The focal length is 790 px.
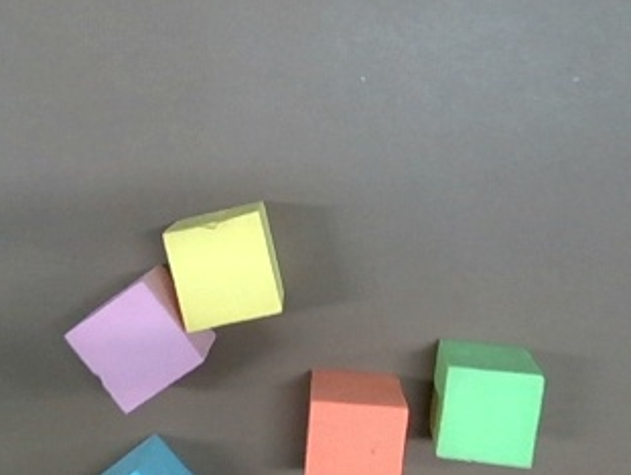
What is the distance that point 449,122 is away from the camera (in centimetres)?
50.7

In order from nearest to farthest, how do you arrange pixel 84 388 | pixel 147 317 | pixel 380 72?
pixel 147 317
pixel 380 72
pixel 84 388

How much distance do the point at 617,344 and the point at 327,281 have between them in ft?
0.664

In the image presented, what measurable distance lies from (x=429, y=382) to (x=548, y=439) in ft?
0.309

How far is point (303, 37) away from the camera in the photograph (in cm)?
49.9

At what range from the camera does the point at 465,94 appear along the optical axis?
19.85 inches

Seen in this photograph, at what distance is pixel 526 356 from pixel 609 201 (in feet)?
0.379

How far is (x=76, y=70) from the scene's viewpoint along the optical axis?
50.3cm

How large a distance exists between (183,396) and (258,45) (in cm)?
24.0

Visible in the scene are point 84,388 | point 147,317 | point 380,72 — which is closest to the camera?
point 147,317

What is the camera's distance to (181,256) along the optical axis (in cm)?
46.2

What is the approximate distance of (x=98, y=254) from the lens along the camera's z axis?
52.3 centimetres

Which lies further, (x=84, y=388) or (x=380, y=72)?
(x=84, y=388)

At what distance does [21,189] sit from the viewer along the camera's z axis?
0.516m

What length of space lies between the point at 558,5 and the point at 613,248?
0.534 ft

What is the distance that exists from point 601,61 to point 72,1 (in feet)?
1.111

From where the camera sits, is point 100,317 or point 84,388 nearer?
point 100,317

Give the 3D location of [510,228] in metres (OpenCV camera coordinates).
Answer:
(0.129, -0.006, 0.518)

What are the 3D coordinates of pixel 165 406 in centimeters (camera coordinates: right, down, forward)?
(-10.3, 11.6, 54.0)

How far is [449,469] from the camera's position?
1.788 feet

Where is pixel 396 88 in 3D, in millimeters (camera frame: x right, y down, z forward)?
(52, -95, 504)

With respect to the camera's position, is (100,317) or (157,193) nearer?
(100,317)

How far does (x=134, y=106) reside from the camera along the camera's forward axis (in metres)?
0.507
